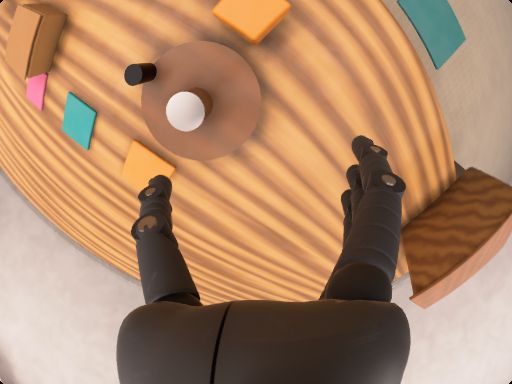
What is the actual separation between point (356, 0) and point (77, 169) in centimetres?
58.8

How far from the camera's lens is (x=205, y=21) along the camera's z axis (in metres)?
0.166

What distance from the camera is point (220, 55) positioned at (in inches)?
6.90

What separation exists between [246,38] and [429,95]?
304mm

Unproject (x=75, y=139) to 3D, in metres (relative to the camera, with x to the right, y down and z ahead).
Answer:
(-0.350, -0.102, 0.244)

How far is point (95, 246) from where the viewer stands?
0.475m

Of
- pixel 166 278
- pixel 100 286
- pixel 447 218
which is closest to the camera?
pixel 166 278

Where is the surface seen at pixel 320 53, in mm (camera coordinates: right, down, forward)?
(82, -177, 190)

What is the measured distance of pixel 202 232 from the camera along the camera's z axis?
0.392 m

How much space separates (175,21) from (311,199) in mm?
353

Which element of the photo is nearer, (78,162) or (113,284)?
(78,162)

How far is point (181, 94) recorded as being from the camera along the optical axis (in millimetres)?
167

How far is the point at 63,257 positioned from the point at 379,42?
3.967 meters

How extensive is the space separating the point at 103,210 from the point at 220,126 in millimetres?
380

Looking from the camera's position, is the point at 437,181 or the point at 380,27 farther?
the point at 437,181

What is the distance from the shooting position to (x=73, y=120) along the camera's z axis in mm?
221

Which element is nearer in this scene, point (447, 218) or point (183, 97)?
point (183, 97)

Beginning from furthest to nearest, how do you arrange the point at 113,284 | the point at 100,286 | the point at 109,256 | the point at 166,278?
the point at 113,284 → the point at 100,286 → the point at 109,256 → the point at 166,278

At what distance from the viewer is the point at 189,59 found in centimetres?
17.6

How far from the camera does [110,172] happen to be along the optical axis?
30.1 cm

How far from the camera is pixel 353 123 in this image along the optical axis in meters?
0.246

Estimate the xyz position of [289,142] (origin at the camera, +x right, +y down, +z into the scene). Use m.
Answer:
(0.049, -0.072, 0.270)

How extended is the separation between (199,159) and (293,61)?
0.183m
